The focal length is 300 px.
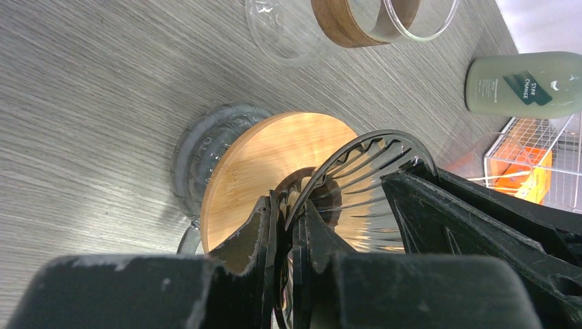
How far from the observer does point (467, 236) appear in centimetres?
13.3

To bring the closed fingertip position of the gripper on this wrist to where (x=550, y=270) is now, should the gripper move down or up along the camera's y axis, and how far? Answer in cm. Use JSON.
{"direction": "down", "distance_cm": 2.2}

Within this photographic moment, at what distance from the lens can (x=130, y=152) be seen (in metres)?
0.21

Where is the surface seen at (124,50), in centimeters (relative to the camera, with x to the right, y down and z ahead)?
(-11.2, -7.8, 19.8)

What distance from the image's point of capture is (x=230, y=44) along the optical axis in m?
0.24

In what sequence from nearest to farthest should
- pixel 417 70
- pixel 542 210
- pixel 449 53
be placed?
1. pixel 542 210
2. pixel 417 70
3. pixel 449 53

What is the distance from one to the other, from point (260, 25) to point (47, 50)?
14.8cm

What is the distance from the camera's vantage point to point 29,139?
18.1 centimetres

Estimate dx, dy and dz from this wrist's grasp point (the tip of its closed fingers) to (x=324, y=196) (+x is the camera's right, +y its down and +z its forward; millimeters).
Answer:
(23, 0, 27)

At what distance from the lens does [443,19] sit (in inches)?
6.96

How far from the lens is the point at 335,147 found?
0.18 m

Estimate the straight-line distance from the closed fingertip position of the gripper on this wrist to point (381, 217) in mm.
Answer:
64

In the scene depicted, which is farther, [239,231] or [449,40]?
[449,40]

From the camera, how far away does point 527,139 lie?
22.92 inches

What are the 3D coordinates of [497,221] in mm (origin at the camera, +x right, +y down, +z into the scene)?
(95, 26, 135)

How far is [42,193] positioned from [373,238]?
0.21 meters

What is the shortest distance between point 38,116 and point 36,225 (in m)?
0.07

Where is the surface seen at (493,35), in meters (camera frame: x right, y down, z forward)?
(0.319, -0.205, 0.463)

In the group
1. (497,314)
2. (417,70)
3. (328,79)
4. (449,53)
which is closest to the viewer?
(497,314)

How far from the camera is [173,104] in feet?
0.73

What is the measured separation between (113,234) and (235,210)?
4.97 inches

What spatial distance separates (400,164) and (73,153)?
0.21m

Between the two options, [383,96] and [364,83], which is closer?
[364,83]

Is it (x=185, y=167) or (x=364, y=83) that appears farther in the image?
(x=364, y=83)

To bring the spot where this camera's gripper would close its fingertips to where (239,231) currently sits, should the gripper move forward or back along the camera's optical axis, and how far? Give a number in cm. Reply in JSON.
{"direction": "back", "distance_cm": 5.3}

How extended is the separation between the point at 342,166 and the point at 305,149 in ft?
0.08

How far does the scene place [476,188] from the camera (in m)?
0.15
